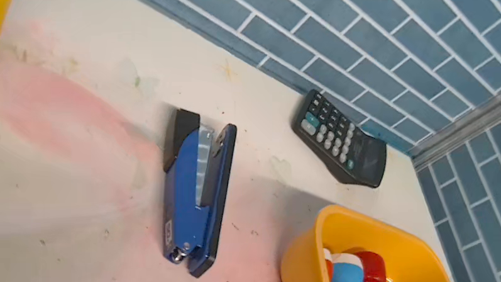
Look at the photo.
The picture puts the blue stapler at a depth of 38.6 centimetres.
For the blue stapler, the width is 5.2 centimetres.
